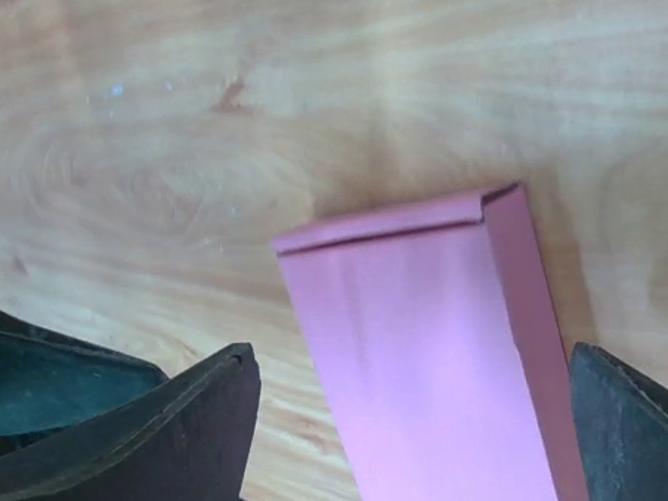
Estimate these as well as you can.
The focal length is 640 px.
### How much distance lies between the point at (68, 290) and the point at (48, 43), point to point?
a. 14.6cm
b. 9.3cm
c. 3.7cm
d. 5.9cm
a

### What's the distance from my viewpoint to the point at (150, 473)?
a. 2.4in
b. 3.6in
b

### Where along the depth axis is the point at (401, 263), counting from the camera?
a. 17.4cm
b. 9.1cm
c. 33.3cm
a

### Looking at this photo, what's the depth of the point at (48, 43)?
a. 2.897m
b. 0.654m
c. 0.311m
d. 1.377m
c

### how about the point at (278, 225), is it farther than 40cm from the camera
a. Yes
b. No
b

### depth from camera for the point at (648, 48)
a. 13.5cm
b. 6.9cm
a

